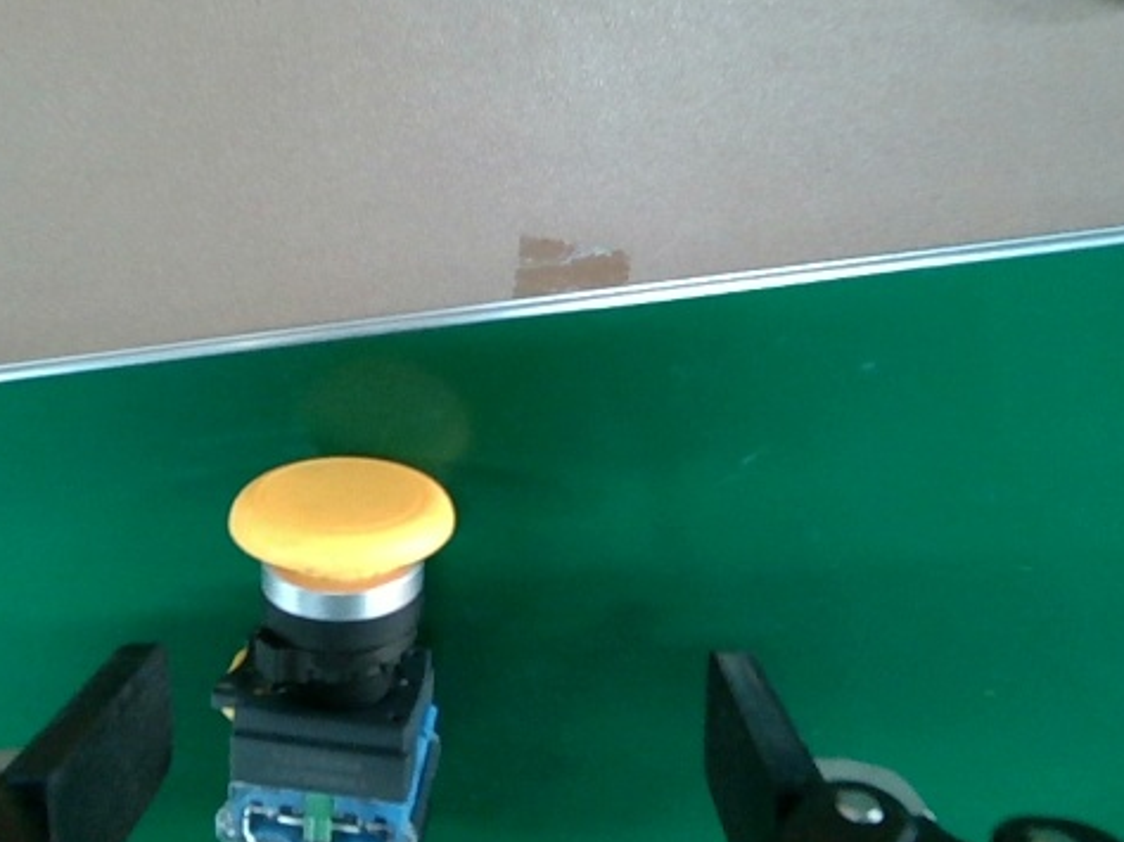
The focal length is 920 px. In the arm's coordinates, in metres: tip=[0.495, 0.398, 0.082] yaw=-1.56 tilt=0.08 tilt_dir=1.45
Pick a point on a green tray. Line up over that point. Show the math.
Green tray: pixel (956, 489)
Where the gripper would land: (457, 633)
Error right in the image ~ 0.095 m
Error up in the image ~ 0.029 m
Image right, in the arm's axes = (cos(yaw), sin(yaw)) = (cos(-1.56), sin(-1.56)) = (0.011, -1.000)
Image up, in the arm's axes = (-sin(yaw), cos(yaw)) = (1.000, 0.011)
Move = error right * image right + error up * image up = 0.095 * (0.011, -1.000) + 0.029 * (1.000, 0.011) = (0.030, -0.095) m
New position = tip + move = (0.495, 0.398) + (0.030, -0.095) = (0.525, 0.303) m
Length of the move = sqrt(0.030**2 + (-0.095)**2) = 0.100 m
Lined up before the move (within 0.02 m)? 0.100 >= 0.02, so no
